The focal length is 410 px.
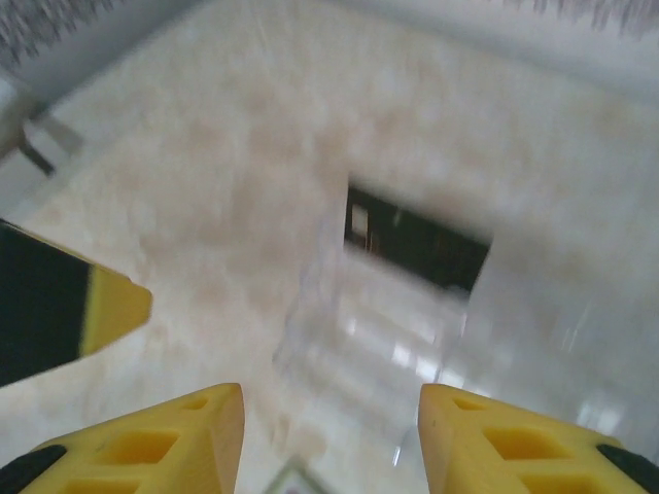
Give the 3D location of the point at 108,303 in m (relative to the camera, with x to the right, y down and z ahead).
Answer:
(-0.088, 0.021, 0.161)

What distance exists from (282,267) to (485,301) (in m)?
0.165

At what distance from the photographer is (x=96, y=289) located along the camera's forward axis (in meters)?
0.155

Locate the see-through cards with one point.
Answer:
(371, 341)

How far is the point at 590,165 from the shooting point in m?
0.352

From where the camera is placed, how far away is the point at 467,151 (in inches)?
14.94

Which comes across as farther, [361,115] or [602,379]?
[361,115]

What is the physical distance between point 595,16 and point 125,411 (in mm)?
547

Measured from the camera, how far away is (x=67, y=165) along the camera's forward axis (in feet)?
1.498

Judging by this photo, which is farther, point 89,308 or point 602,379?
point 602,379

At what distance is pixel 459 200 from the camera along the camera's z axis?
1.161 feet

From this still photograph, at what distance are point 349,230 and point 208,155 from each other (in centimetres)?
24.4

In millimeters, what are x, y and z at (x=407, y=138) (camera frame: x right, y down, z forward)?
(76, -111, 399)

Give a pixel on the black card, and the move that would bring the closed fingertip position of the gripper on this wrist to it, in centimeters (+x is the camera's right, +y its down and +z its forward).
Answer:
(417, 248), offset (4.8, -3.7, 13.4)

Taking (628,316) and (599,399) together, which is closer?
(599,399)

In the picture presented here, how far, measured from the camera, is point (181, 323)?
0.334 metres

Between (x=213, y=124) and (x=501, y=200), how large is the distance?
12.38 inches

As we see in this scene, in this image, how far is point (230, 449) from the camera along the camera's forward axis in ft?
0.269

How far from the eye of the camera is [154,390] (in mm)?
308
